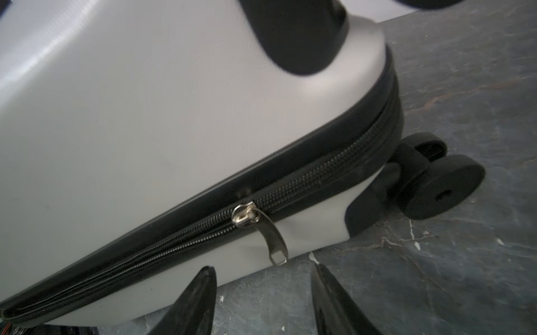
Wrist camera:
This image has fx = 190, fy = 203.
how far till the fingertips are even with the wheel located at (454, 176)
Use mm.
50
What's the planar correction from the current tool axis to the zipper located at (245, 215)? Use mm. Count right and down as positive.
-10, -27
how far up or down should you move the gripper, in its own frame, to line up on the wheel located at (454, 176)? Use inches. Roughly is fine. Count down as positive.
-1
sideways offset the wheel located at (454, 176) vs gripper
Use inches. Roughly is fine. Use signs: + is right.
+5
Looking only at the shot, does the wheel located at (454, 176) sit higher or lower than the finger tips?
Higher
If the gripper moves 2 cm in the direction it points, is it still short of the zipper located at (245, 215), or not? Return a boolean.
False
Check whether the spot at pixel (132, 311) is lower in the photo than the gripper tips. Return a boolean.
True
